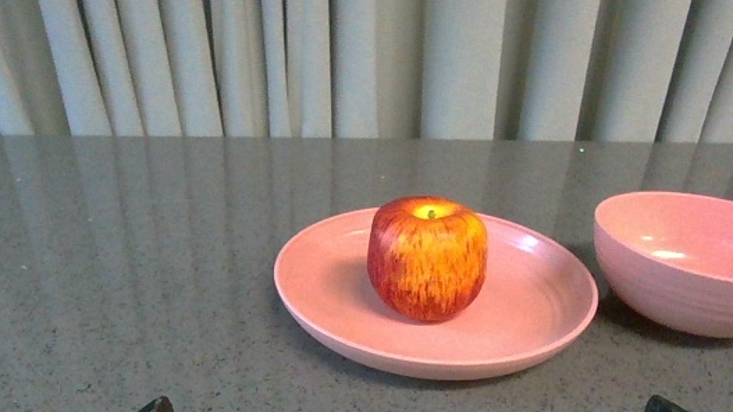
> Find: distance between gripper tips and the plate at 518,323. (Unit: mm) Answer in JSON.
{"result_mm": 250}
